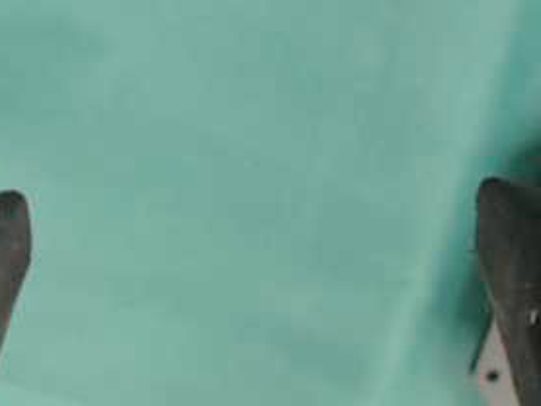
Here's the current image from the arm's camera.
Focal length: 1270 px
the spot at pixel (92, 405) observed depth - 492 millimetres
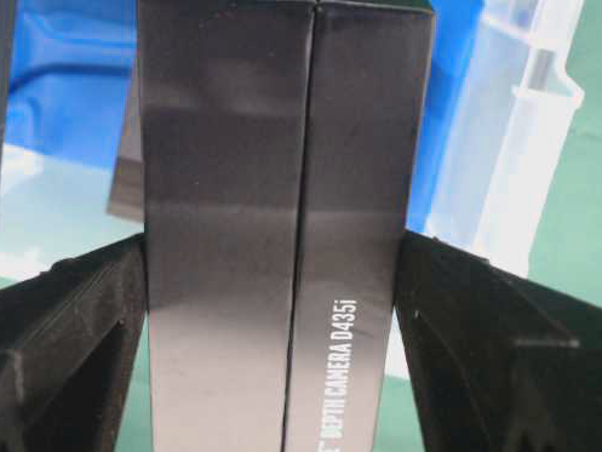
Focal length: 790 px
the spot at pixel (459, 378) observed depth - 128 millimetres
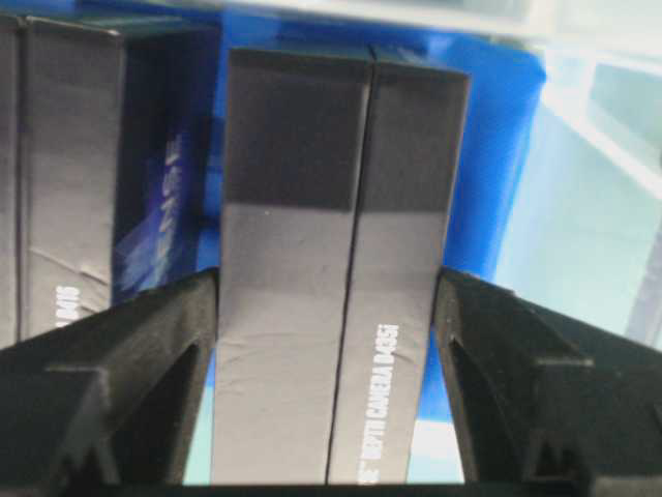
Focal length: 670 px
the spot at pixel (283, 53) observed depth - 128 millimetres
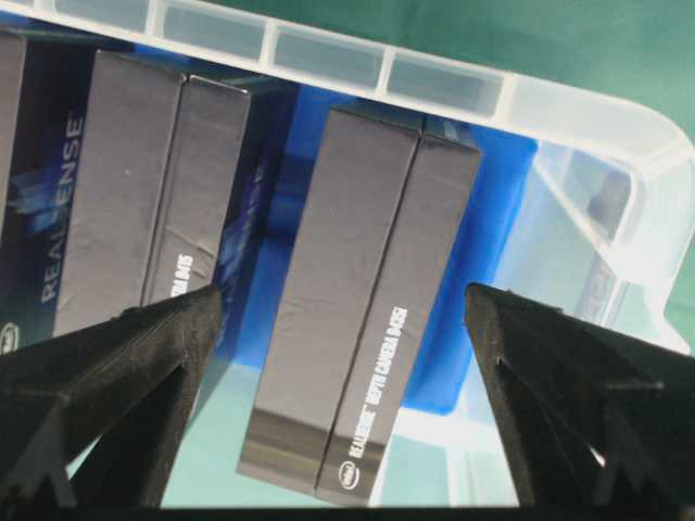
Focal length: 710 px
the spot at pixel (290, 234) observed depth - 335 millimetres
